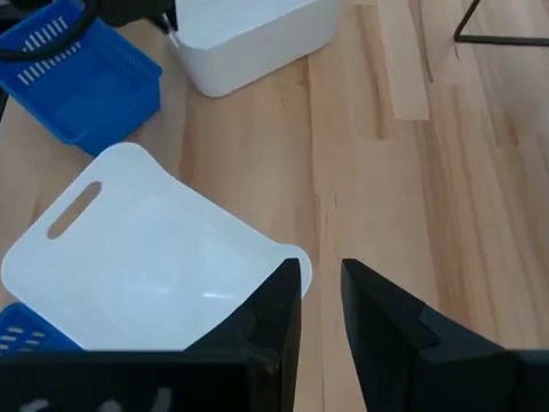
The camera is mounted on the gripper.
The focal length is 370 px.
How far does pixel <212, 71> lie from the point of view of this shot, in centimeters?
I'd say 38.4 cm.
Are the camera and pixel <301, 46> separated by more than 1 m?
no
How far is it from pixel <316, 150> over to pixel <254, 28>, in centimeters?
approx 13.4 cm
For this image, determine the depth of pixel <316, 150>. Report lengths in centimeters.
Close to 39.7 cm.
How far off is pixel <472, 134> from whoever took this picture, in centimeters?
Approximately 40.5 cm.
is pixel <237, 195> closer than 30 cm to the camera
no
